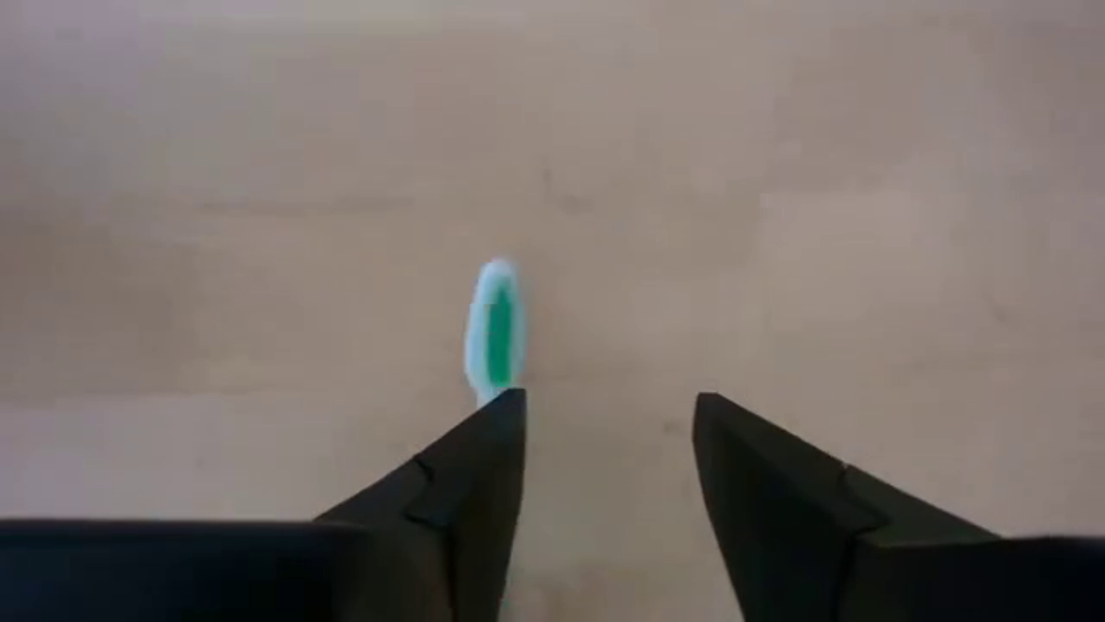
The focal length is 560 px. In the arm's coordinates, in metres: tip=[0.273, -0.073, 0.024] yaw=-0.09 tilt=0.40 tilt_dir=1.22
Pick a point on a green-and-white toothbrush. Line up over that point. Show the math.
Green-and-white toothbrush: at (496, 332)
Where the gripper would land: (582, 395)
Gap right in the picture ≈ -0.023 m
Gap up in the picture ≈ 0.017 m
Picture right, in the arm's axes = (cos(yaw), sin(yaw)) = (cos(-0.09), sin(-0.09)) = (0.996, -0.090)
Picture up, in the arm's axes = (-sin(yaw), cos(yaw)) = (0.090, 0.996)
Move = gap right × picture right + gap up × picture up = -0.023 × (0.996, -0.090) + 0.017 × (0.090, 0.996) = (-0.021, 0.019) m
New position = tip + move = (0.273, -0.073) + (-0.021, 0.019) = (0.252, -0.054) m
Length of the move = √((-0.021)² + 0.019²) = 0.028 m
Lined up before moving (within 0.02 m)? 0.028 ≥ 0.02, so no
